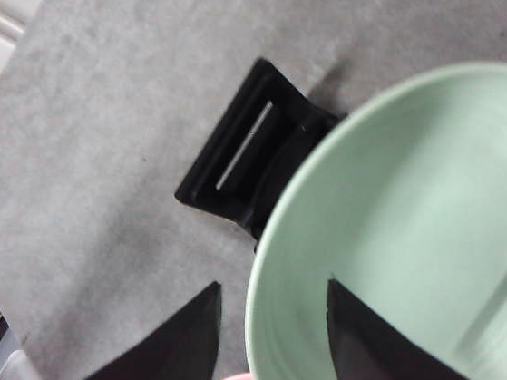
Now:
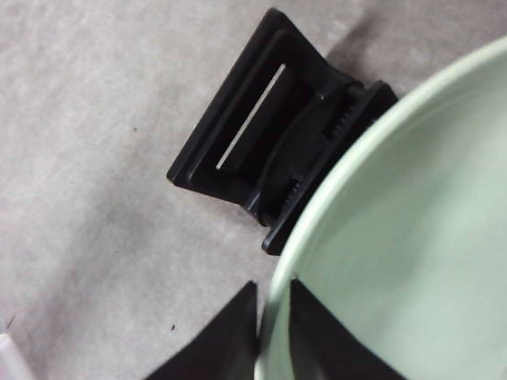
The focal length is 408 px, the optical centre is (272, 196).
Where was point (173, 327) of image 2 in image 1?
hidden
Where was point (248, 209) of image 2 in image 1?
[243, 225]
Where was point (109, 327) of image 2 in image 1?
[118, 337]
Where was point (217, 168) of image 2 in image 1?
[217, 188]
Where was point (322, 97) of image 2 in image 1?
[303, 128]
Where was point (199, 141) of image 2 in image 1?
[201, 165]
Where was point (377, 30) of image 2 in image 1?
[349, 73]
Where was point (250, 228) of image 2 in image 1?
[245, 242]
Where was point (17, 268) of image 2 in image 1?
[33, 288]
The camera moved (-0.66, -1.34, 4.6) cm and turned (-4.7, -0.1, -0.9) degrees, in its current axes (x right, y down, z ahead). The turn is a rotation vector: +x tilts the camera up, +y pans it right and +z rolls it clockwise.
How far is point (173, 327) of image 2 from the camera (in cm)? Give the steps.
Same point in image 1: hidden, so can't triangulate
Estimated depth ≈ 32.6 cm
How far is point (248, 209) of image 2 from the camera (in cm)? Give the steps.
Same point in image 1: (243, 225)
Lens distortion: small
Corrected for the turn = (243, 225) rotated by (4.7, 0.1, 0.9) degrees = (244, 191)
Shift in y = 191 − 209 = -18 px
Pixels from centre = 191 − 196 = -5 px
Depth = (focal length × move down − pixels from centre × move ahead) / shift = (408 × (-1.34) − (-5) × 4.6) / (-18) = (-546.72 − (-23)) / (-18) = -523.72 / (-18) = 29.1 cm
